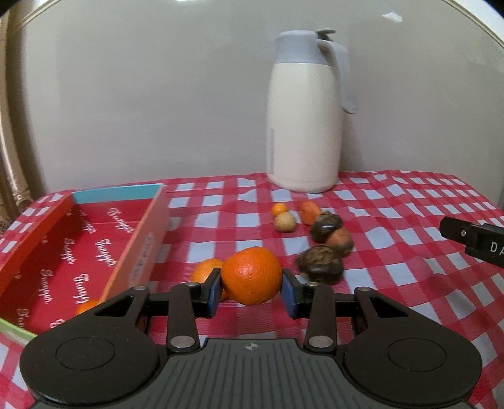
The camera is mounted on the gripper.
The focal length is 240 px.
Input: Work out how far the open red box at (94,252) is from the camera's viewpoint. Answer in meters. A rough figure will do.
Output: Depth: 0.26 m.
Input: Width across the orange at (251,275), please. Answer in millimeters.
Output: It measures about 35 mm.
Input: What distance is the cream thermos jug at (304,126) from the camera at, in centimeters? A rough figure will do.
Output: Approximately 33 cm.
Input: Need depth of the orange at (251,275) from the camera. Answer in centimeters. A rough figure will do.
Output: It's about 13 cm away.
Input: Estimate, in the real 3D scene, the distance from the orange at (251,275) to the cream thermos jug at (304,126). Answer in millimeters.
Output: About 270 mm, straight-line.
